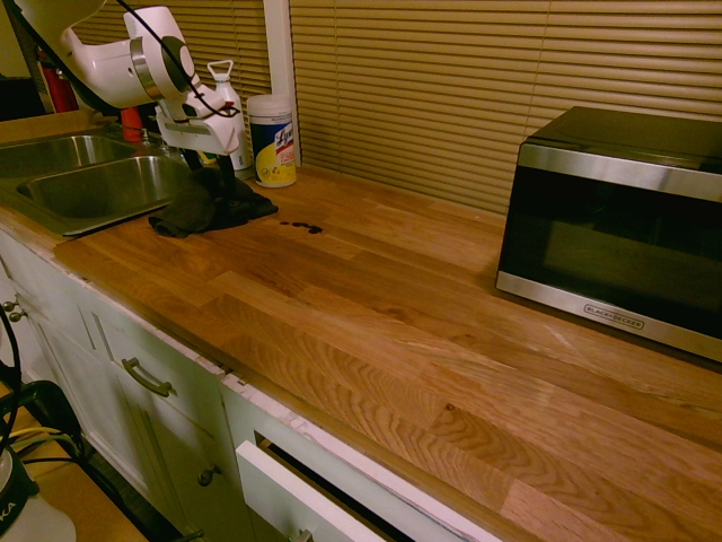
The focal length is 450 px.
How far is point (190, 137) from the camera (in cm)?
87.7
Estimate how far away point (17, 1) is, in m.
0.52
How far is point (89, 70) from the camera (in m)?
0.67
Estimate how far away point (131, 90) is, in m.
0.70
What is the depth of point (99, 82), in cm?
68.3
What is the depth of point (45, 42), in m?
0.58
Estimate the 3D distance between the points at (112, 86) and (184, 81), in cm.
10.6
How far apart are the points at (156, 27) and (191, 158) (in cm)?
27.4
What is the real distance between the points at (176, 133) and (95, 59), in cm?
22.6
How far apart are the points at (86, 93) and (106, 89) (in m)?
0.03
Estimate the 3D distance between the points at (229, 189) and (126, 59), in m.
0.30
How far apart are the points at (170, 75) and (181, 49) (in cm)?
5.1
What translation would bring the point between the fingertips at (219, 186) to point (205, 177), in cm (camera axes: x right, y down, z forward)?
-3.4, -2.2, 1.2
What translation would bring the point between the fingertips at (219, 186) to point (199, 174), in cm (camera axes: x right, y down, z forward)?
-4.3, -2.6, -0.4
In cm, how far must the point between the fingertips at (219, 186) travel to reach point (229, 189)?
5.1
